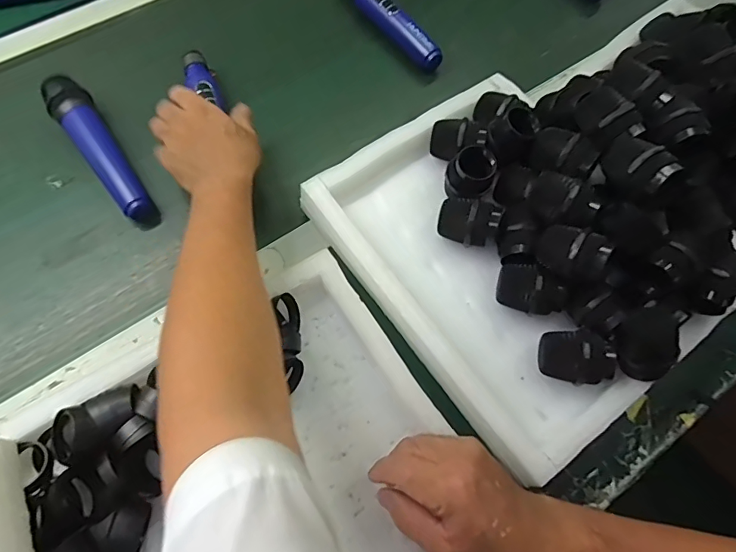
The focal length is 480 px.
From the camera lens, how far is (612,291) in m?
0.446

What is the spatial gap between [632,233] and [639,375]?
125mm

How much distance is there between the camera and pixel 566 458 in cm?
41.5

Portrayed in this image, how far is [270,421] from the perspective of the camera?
281mm

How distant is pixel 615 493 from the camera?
0.432 metres

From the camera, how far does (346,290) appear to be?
1.469ft

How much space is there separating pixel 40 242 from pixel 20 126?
15.6 cm

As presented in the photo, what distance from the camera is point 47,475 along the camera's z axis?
0.371m

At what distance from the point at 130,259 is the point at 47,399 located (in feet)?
0.509

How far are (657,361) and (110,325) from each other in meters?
0.507

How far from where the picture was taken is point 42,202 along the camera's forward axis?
51.0 cm

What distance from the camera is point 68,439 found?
1.181ft

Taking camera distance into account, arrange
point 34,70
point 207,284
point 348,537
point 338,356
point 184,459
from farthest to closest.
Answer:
point 34,70 → point 338,356 → point 348,537 → point 207,284 → point 184,459

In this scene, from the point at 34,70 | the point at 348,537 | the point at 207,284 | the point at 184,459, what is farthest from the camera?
the point at 34,70

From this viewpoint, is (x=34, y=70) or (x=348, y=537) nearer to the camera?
(x=348, y=537)

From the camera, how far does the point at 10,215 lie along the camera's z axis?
498 millimetres

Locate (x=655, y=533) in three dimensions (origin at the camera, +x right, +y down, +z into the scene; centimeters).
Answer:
(20.7, 18.6, 35.3)

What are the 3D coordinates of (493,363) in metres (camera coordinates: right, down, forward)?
(0.117, 0.082, 0.451)

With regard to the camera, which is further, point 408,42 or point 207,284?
point 408,42

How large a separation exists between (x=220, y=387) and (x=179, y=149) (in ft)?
0.914

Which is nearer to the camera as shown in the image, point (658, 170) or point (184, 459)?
point (184, 459)

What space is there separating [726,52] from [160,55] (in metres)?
0.657

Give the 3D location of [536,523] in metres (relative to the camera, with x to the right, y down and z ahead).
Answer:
(0.118, 0.174, 0.341)
